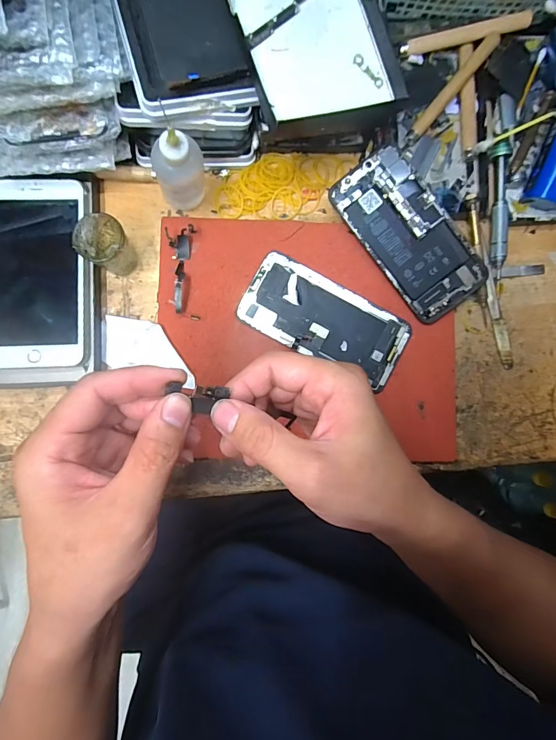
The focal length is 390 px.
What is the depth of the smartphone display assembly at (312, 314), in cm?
33.2
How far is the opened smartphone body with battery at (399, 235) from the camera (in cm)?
32.7
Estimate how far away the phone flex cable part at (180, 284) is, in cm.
32.1
